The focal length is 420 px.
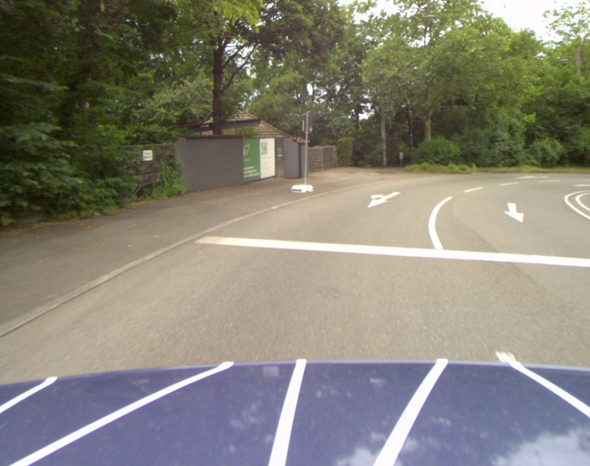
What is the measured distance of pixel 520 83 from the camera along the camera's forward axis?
2751 cm

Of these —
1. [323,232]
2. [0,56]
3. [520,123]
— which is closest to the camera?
[0,56]

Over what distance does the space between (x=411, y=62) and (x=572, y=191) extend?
40.1 feet

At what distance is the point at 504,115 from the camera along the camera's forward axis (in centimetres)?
3391

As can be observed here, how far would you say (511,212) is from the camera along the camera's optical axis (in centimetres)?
1334

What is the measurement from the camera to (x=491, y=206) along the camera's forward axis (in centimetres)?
1495

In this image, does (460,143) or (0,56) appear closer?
(0,56)

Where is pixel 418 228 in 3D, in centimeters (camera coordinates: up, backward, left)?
(14, -973, -286)

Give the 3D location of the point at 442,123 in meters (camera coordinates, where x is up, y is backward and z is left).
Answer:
(10.40, -38.29, -14.15)

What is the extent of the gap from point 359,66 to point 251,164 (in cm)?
2116

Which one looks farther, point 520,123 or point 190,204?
point 520,123

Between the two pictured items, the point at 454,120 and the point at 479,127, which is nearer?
the point at 479,127

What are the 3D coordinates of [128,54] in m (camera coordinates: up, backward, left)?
(6.93, -15.39, 6.49)

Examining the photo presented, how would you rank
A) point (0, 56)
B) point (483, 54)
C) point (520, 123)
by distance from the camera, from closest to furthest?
point (0, 56) → point (483, 54) → point (520, 123)

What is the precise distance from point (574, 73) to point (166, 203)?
121 ft

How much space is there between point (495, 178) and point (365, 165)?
361 inches

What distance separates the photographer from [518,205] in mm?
15496

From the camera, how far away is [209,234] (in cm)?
820

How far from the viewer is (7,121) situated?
6.74 m

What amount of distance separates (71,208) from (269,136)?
1548cm

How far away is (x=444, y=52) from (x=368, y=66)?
197 inches

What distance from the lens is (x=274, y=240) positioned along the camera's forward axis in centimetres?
782

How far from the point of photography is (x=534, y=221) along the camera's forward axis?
11731 mm
